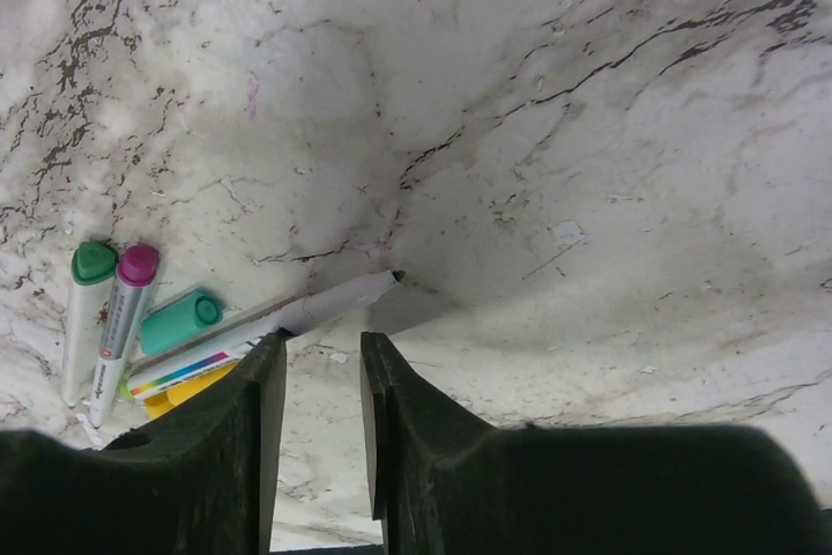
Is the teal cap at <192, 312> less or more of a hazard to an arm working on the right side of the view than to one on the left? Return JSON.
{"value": "less"}
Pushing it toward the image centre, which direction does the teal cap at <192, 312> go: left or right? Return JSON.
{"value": "right"}
